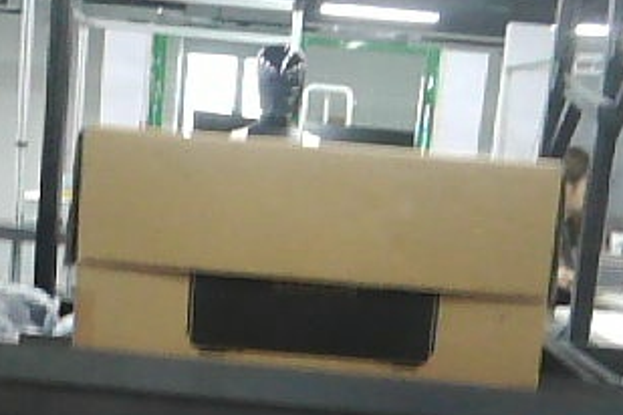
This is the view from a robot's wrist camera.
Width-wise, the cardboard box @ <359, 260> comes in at 8.1 in.
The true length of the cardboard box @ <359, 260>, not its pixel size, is 18.1 in.
